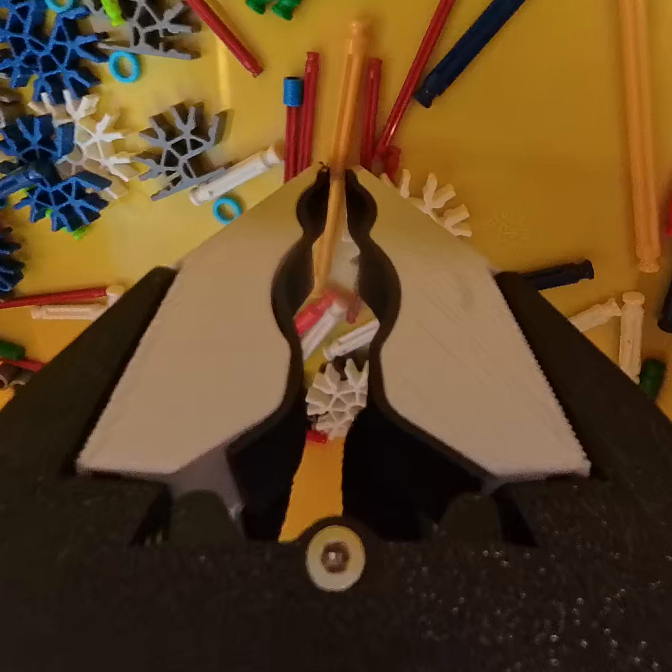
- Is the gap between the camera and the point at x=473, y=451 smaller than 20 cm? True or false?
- true
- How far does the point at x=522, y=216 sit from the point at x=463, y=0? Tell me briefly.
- Close to 6.3 cm.
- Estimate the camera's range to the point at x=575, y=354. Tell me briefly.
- 8.2 cm or so.
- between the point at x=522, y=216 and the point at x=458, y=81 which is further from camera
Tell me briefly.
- The point at x=522, y=216 is further.
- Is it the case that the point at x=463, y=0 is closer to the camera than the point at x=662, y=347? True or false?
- true
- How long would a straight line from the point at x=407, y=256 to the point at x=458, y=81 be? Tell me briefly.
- About 6.5 cm, straight-line.
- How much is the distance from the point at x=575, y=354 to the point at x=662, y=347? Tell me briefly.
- It's about 11.0 cm.
